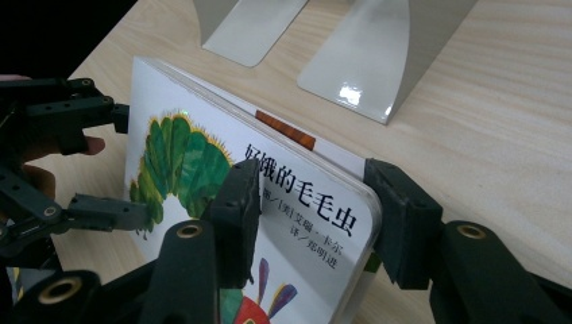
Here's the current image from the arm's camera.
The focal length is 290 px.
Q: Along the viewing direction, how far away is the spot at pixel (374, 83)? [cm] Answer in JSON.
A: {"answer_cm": 20.2}
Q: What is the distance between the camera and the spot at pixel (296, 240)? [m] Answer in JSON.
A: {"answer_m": 0.096}
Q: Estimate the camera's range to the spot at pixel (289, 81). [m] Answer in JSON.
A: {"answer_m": 0.236}
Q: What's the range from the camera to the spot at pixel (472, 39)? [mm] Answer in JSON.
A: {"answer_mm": 185}
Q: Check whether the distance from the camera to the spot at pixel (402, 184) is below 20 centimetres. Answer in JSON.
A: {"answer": true}
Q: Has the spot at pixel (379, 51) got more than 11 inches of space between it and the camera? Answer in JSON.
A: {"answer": false}
